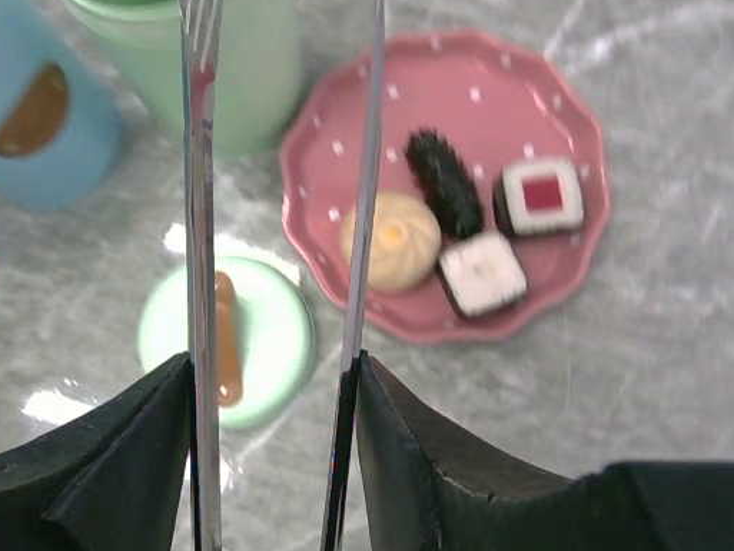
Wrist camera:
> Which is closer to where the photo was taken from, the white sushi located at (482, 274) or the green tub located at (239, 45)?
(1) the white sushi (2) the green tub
(2)
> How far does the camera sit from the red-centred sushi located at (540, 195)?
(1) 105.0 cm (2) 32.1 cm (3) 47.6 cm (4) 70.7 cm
(2)
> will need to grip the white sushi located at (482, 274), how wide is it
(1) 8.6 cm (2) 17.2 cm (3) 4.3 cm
(3)
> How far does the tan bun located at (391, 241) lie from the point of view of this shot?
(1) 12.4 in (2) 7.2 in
(1)
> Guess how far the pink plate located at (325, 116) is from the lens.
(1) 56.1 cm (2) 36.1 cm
(2)
